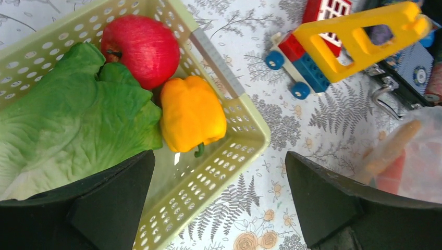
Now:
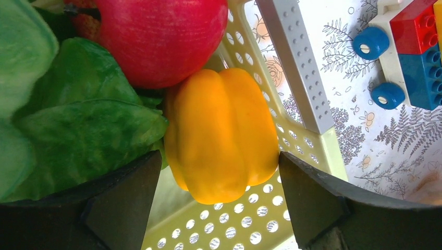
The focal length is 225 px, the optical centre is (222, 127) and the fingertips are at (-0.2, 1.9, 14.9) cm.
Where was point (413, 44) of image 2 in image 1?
[293, 54]
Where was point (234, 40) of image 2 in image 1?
[188, 65]
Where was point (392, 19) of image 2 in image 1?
[278, 44]
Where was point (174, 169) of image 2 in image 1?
[165, 131]
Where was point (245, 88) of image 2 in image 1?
[197, 83]
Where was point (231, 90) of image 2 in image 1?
[189, 85]
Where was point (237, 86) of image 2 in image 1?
[192, 83]
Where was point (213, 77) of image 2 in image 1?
[178, 80]
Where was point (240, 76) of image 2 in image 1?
[192, 79]
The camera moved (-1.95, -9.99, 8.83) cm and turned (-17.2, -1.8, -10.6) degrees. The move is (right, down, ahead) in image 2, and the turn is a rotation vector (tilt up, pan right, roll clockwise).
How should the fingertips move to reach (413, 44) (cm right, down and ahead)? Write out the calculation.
Same point in image 1: (293, 54)
Lens distortion: small
With the camera's turn undone = (293, 54) rotated by (17.2, 1.8, 10.6) degrees = (334, -14)
Disparity in x = 334 - 413 = -79 px
Pixels from centre = 334 - 222 = 112 px
Depth = (focal length × move right - pixels from centre × move ahead) / disparity = (225 × (-1.95) - 112 × 8.83) / (-79) = (-438.75 - 988.96) / (-79) = -1427.71 / (-79) = 18.1 cm
Right of the camera ≈ 15.6 cm
Down from the camera ≈ -6.8 cm
Offset = (right, down, depth) - fingertips = (15.6, -6.8, 18.1) - (-0.2, 1.9, 14.9) = (15.8, -8.7, 3.2) cm
Between the fingers? no
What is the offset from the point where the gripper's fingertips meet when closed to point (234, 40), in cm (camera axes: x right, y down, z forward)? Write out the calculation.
Same point in image 1: (188, 65)
Lens distortion: small
With the camera's turn undone = (188, 65) rotated by (17.2, 1.8, 10.6) degrees = (211, -22)
Disparity in y = -22 - 40 = -62 px
Pixels from centre = -22 - 127 = -149 px
Depth = (focal length × move down - pixels from centre × move ahead) / disparity = (225 × (-9.99) - (-149) × 8.83) / (-62) = (-2247.75 - (-1315.67)) / (-62) = -932.08 / (-62) = 15.0 cm
Right of the camera = (x - centre x) × depth / focal length = (234 - 222) × 15.0 / 225 = 0.8 cm
Down from the camera = (y - centre y) × depth / focal length = (40 - 127) × 15.0 / 225 = -5.8 cm
Offset = (right, down, depth) - fingertips = (0.8, -5.8, 15.0) - (-0.2, 1.9, 14.9) = (1.0, -7.7, 0.1) cm
Between the fingers? no
